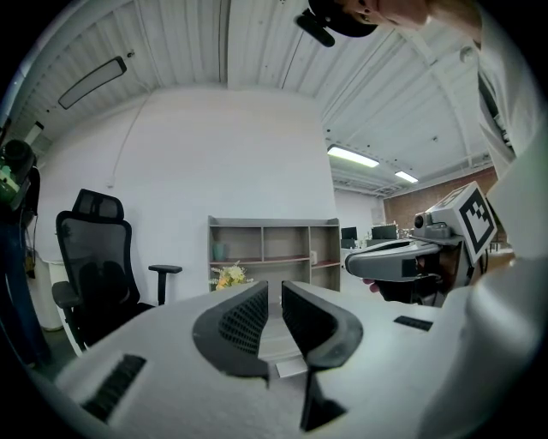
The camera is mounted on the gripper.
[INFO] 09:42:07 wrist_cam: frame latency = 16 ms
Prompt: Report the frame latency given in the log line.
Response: The frame latency is 16 ms.

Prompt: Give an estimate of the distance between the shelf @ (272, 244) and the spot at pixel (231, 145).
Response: about 82.9 centimeters

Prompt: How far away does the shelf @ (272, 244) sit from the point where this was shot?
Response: about 88.8 centimeters

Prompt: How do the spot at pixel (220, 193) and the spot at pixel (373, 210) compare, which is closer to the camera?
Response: the spot at pixel (220, 193)

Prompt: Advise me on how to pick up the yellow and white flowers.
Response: Grip them gently and low down, by the stems or any container holding them, so the petals aren't crushed.

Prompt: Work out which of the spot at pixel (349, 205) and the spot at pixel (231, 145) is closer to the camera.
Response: the spot at pixel (231, 145)

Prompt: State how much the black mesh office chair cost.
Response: I can't tell the chair's price from the photo.

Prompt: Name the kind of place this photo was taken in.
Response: An office or workspace

